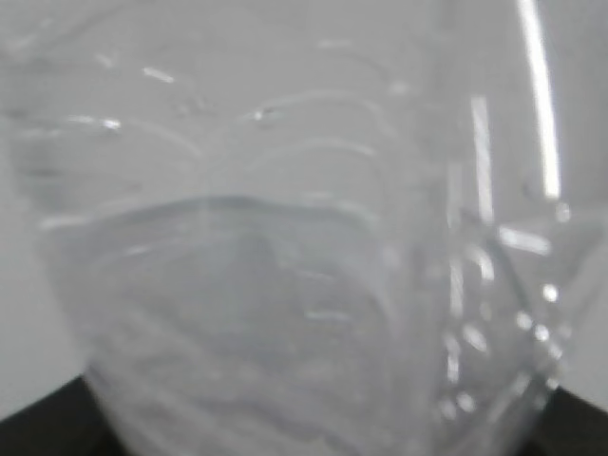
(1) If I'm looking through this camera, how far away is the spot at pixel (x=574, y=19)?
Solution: 311 mm
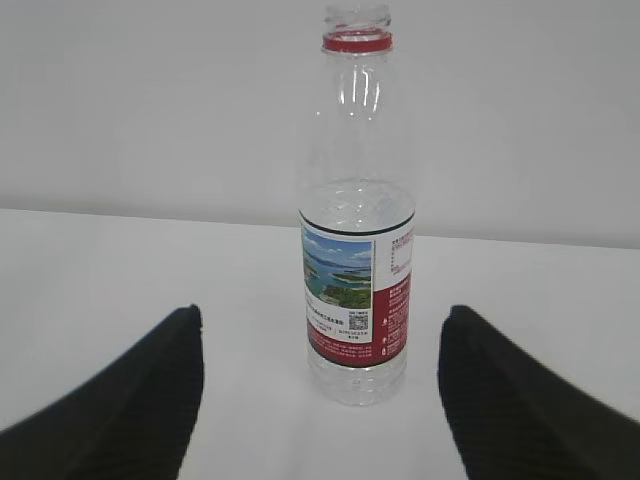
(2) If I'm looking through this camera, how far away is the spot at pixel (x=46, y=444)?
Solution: 67 mm
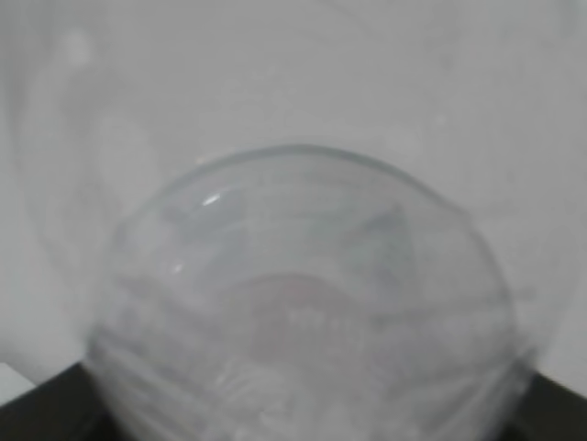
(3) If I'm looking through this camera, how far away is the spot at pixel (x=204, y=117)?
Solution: 411 mm
